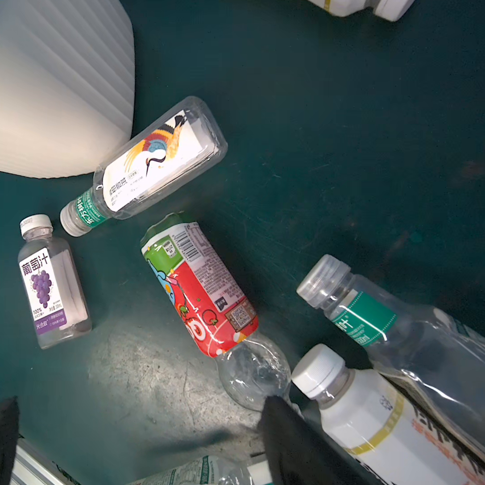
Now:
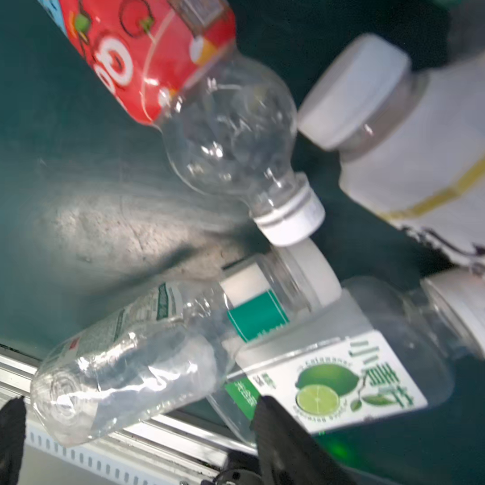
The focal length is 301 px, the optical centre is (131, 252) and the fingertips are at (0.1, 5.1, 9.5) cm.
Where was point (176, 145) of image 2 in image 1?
[224, 372]
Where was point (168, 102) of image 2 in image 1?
[222, 354]
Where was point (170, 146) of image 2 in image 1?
[220, 371]
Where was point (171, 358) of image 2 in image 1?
out of view
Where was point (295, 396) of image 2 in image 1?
out of view
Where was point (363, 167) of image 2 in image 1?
[329, 414]
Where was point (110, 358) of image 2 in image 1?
out of view
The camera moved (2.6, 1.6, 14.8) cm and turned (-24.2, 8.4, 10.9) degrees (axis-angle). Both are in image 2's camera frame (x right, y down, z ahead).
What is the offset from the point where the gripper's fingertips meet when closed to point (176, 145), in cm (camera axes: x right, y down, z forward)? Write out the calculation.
In image 1: (224, 372)
Lens distortion: small, but non-square pixels can throw off triangulation
Depth by eye: about 14.8 cm
Right of the camera: about 2.2 cm
Down from the camera: about -4.9 cm
From the fingertips = (right, down, depth) - fingertips = (2.2, -4.9, 14.8) - (0.1, 5.1, 9.5) = (2.1, -10.0, 5.3) cm
Would closing now pinch that exact spot? no
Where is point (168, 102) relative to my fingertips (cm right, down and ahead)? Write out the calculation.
In image 1: (222, 354)
Lens distortion: small, but non-square pixels can throw off triangulation
Depth by eye: about 13.4 cm
Right of the camera: about 1.6 cm
Down from the camera: about -6.2 cm
From the fingertips = (right, down, depth) - fingertips = (1.6, -6.2, 13.4) - (0.1, 5.1, 9.5) = (1.5, -11.3, 3.9) cm
Would closing now pinch that exact spot? no
